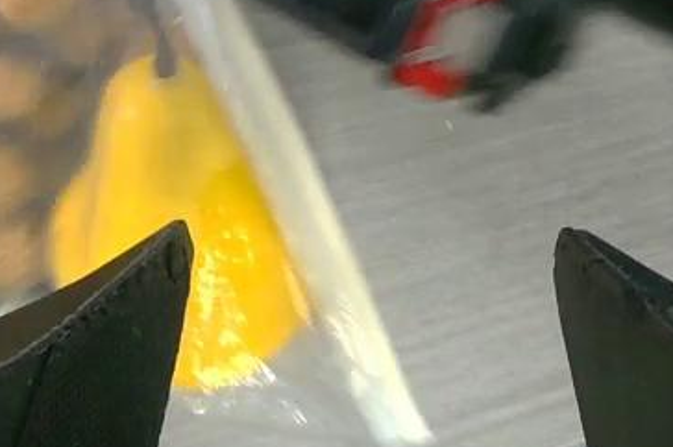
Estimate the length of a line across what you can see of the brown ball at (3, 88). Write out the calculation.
Real size ≈ 2.7 cm
Edge pixels: (3, 56), (3, 120)
Size in pixels = 120 - 56 = 64 px
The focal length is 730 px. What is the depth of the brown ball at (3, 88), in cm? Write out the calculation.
Distance from the camera = focal length × real size / size in pixels = 730 × 2.7 / 64 = 30.8 cm
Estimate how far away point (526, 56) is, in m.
0.106
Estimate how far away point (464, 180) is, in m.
0.358
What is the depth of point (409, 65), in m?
0.109
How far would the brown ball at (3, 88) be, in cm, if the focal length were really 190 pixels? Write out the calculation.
Distance from the camera = focal length × real size / size in pixels = 190 × 2.7 / 64 = 8.0 cm
